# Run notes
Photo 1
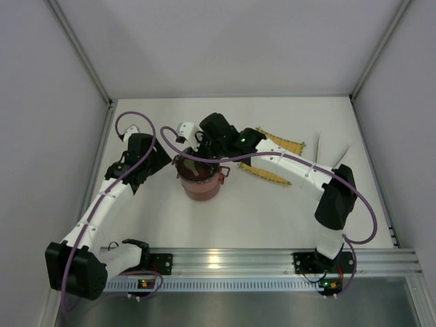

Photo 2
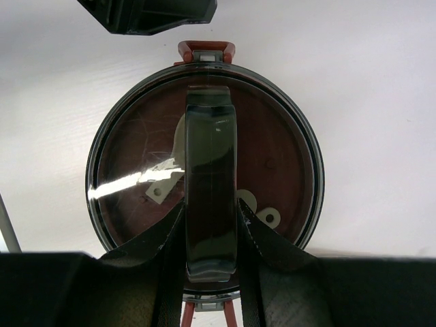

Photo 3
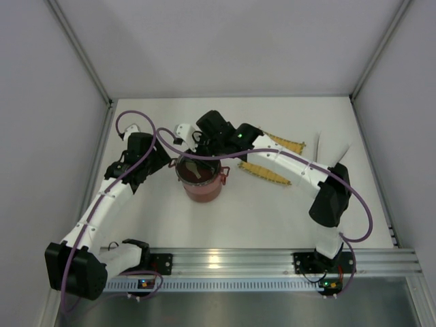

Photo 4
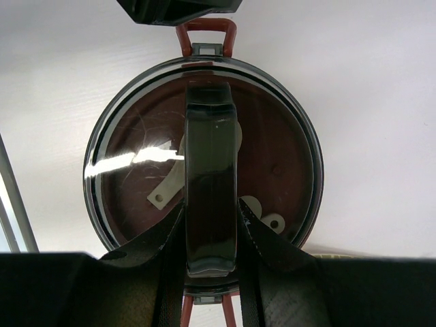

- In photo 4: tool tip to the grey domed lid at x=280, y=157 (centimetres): 5.5
